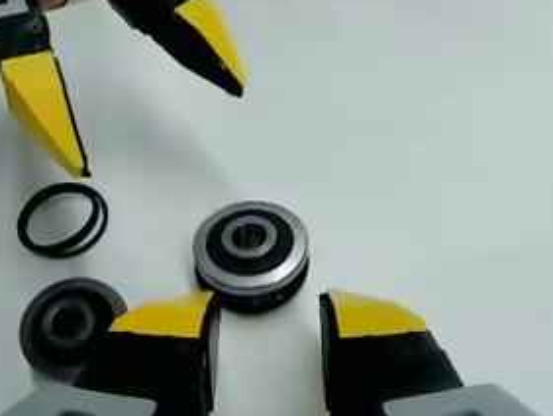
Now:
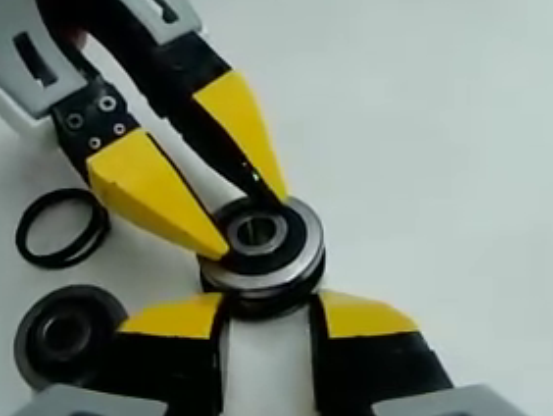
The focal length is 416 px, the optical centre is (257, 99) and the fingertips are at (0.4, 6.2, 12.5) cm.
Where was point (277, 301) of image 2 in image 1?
[265, 303]
